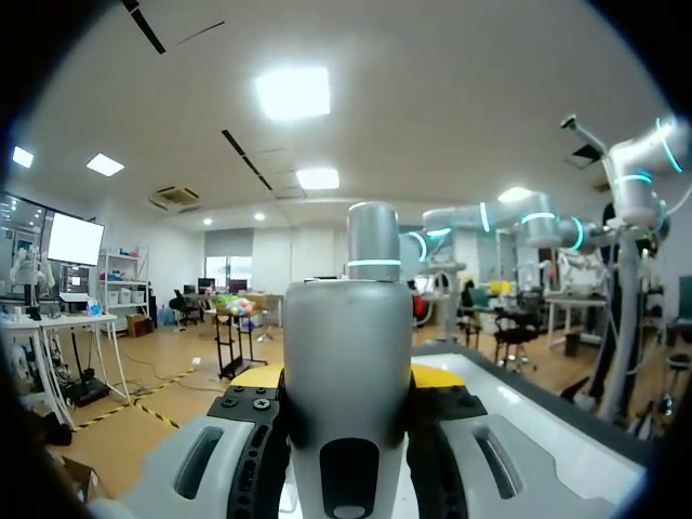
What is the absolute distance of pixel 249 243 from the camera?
5382 millimetres

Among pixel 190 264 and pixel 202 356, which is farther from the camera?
pixel 190 264

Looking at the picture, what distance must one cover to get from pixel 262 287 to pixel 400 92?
5.028m

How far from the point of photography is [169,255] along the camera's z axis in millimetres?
4251

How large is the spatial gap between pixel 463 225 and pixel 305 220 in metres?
4.694

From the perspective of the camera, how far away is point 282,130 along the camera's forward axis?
2061 millimetres

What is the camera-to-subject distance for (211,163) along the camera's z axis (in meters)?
2.452

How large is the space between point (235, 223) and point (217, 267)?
133.2cm

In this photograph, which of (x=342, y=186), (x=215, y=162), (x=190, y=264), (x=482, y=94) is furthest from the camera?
(x=190, y=264)

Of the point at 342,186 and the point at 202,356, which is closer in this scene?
the point at 202,356

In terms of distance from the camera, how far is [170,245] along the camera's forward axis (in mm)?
4268

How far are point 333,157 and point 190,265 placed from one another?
4875mm

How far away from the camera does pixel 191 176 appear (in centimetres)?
265.7

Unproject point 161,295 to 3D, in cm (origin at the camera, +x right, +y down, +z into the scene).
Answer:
(-444.0, 66.1, 396.9)

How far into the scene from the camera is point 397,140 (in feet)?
7.668

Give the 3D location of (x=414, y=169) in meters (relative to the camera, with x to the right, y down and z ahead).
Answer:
(0.923, -1.438, 3.047)

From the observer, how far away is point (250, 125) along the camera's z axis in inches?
74.01

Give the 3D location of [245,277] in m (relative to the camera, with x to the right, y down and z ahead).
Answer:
(-2.655, 0.249, 5.340)

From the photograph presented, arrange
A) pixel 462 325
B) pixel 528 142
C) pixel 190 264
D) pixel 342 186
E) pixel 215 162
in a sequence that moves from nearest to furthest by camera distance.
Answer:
pixel 528 142
pixel 215 162
pixel 462 325
pixel 342 186
pixel 190 264

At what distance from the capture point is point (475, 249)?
5.197 metres

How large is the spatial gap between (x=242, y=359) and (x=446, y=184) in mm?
4025

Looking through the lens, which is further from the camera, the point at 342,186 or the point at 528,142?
the point at 342,186

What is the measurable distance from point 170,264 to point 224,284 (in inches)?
62.46
